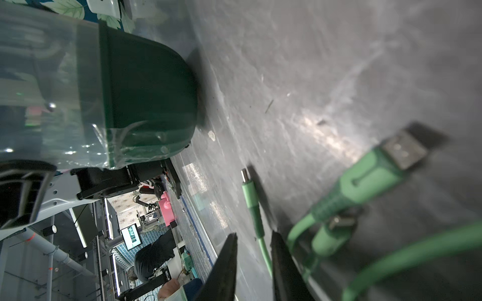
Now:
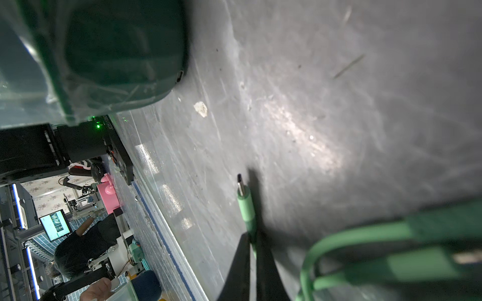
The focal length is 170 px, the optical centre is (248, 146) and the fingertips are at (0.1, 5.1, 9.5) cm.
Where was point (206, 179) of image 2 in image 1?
[221, 187]
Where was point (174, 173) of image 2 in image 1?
[204, 186]
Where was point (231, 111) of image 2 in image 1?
[226, 136]
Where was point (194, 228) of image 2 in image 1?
[220, 231]
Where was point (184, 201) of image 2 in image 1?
[212, 208]
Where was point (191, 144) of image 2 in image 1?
[210, 161]
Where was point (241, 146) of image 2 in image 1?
[234, 160]
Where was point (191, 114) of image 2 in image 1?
[207, 139]
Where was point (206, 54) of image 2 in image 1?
[209, 100]
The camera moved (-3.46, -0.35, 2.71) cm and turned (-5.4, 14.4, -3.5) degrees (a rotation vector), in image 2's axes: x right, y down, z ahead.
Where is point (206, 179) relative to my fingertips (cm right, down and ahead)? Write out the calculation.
Same point in image 1: (221, 187)
Lens distortion: small
Without the rotation = (221, 187) rotated by (5.4, -14.4, 3.5) degrees = (173, 170)
Shift in x = 173 - 206 = -33 px
Pixels from centre = 173 - 248 = -75 px
Depth = (focal length × move right - pixels from centre × move ahead) / shift = (170 × (-3.46) - (-75) × 2.71) / (-33) = (-588.2 - (-203.25)) / (-33) = -384.95 / (-33) = 11.7 cm
Right of the camera ≈ -2.9 cm
Down from the camera ≈ 2.1 cm
Offset = (right, down, depth) - fingertips = (-2.9, 2.1, 11.7) - (0.1, 5.1, 9.5) = (-3.0, -3.0, 2.2) cm
Is that point where the fingertips would close? no
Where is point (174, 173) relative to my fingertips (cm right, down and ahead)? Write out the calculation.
Same point in image 1: (204, 186)
Lens distortion: small
Without the rotation = (204, 186) rotated by (5.4, -14.4, 3.5) degrees = (153, 168)
Shift in x = 153 - 174 = -21 px
Pixels from centre = 153 - 248 = -95 px
Depth = (focal length × move right - pixels from centre × move ahead) / shift = (170 × (-3.46) - (-95) × 2.71) / (-21) = (-588.2 - (-257.45)) / (-21) = -330.75 / (-21) = 15.8 cm
Right of the camera = (x - centre x) × depth / focal length = (174 - 248) × 15.8 / 170 = -6.9 cm
Down from the camera = (y - centre y) × depth / focal length = (173 - 146) × 15.8 / 170 = 2.5 cm
Offset = (right, down, depth) - fingertips = (-6.9, 2.5, 15.8) - (0.1, 5.1, 9.5) = (-7.0, -2.6, 6.3) cm
Is that point where the fingertips would close? no
